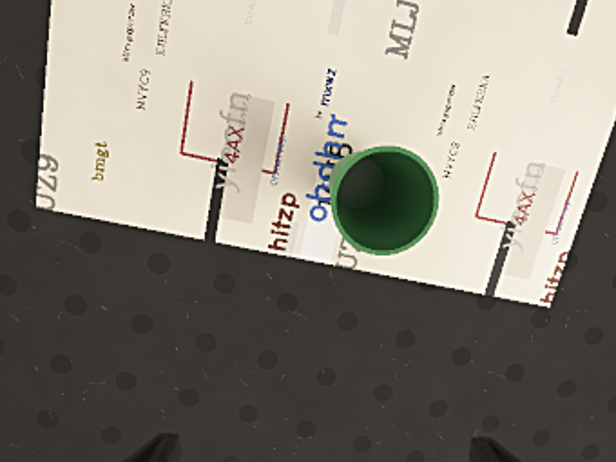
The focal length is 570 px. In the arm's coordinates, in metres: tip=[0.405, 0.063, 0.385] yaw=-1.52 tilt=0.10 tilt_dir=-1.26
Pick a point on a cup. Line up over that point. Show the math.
Cup: at (383, 200)
Where the gripper would land: (286, 219)
Offset right in the picture ≈ 0.075 m
Offset up in the picture ≈ 0.017 m
Picture right, in the arm's axes = (cos(yaw), sin(yaw)) = (cos(-1.52), sin(-1.52)) = (0.051, -0.999)
Picture up, in the arm's axes = (-sin(yaw), cos(yaw)) = (0.999, 0.051)
Move = offset right × picture right + offset up × picture up = 0.075 × (0.051, -0.999) + 0.017 × (0.999, 0.051) = (0.021, -0.074) m
New position = tip + move = (0.405, 0.063) + (0.021, -0.074) = (0.426, -0.011) m
Length of the move = √(0.021² + (-0.074)²) = 0.077 m
Lined up before the move (within 0.02 m)? 0.077 ≥ 0.02, so no
